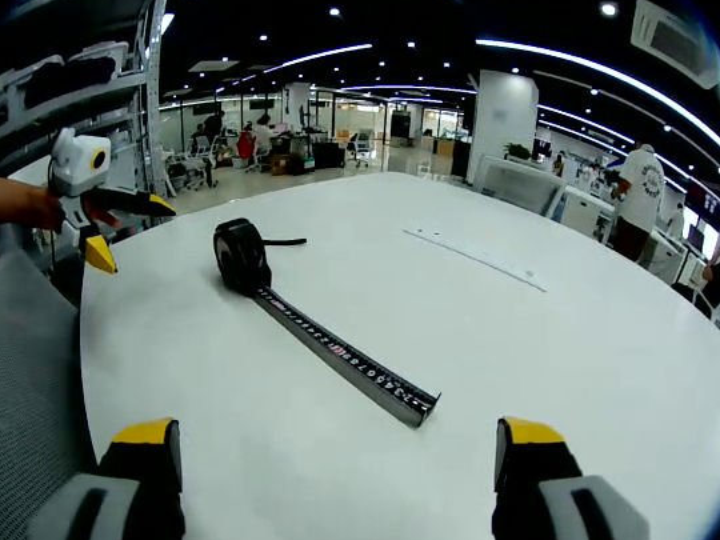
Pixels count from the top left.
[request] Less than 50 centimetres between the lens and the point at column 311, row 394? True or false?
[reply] true
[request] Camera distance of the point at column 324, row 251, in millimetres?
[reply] approx. 454 millimetres
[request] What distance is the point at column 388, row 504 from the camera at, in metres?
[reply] approx. 0.139 metres
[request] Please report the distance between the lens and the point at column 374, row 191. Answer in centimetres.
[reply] approx. 83.5 centimetres
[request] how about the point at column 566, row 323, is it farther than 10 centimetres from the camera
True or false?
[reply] true
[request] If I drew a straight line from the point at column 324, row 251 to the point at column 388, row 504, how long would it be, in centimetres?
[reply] approx. 37.3 centimetres
